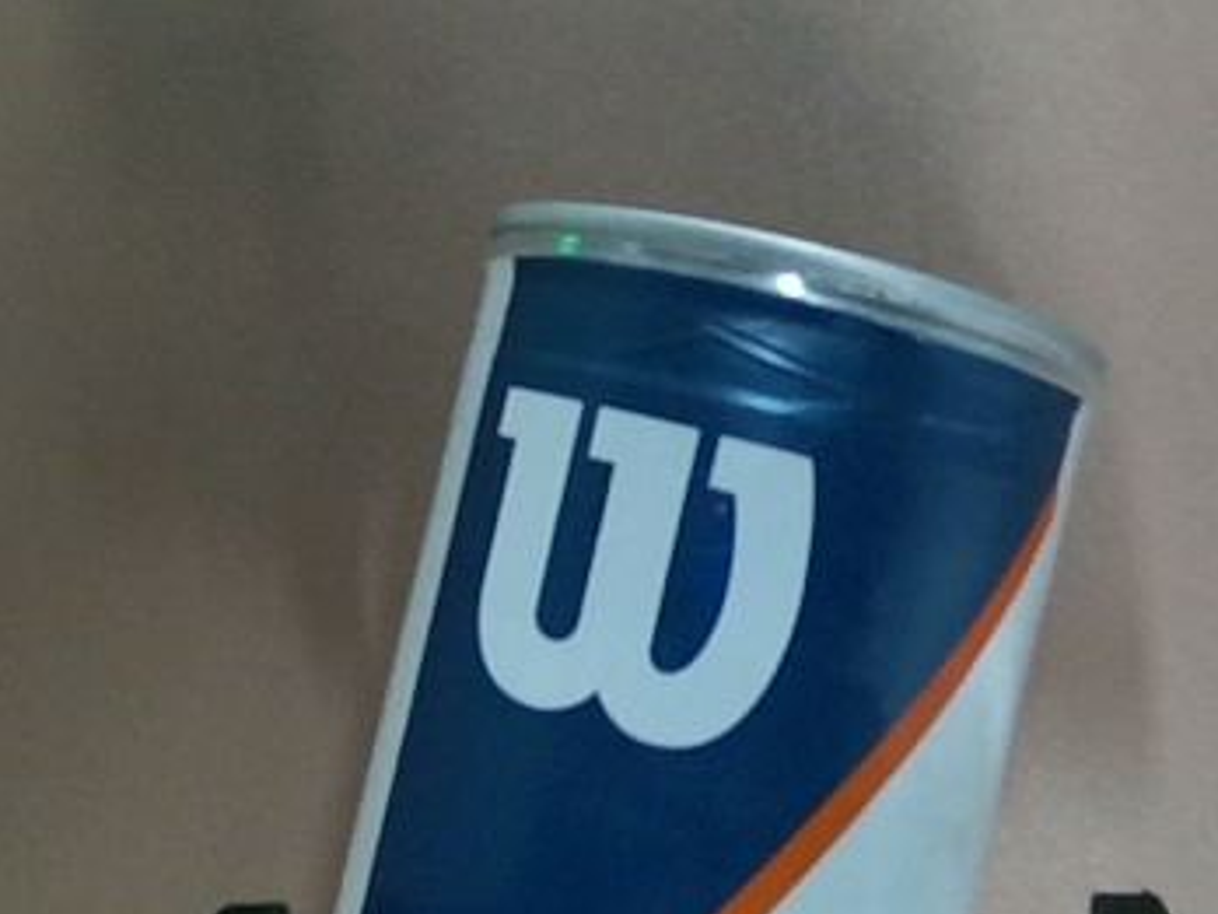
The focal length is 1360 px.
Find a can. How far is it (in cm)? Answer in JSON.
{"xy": [726, 611], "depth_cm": 13.3}
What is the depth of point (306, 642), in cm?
20.9
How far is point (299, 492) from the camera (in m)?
0.209
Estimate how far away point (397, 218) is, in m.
0.210
